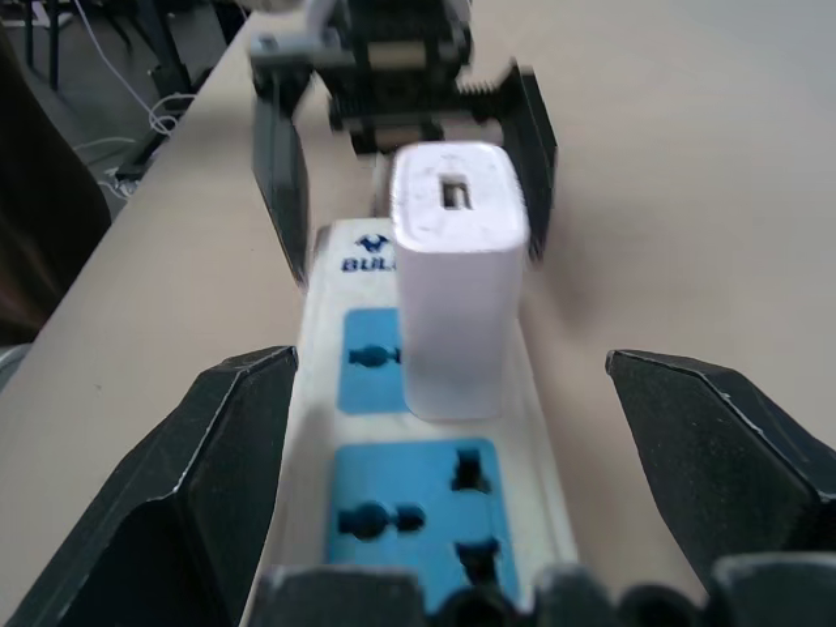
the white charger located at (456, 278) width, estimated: 2.2 centimeters
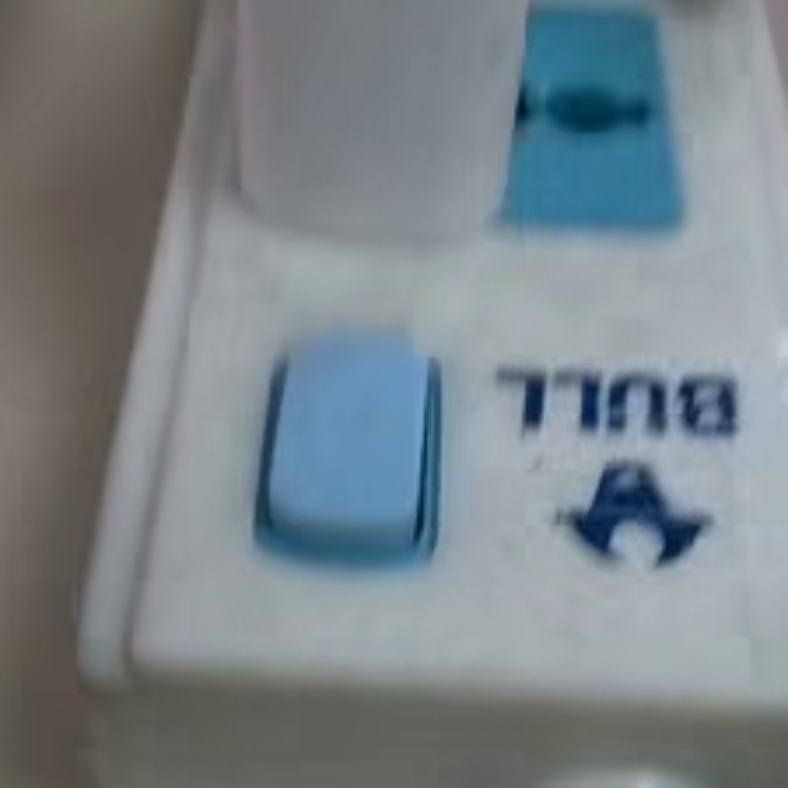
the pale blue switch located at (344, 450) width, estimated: 1.2 centimeters
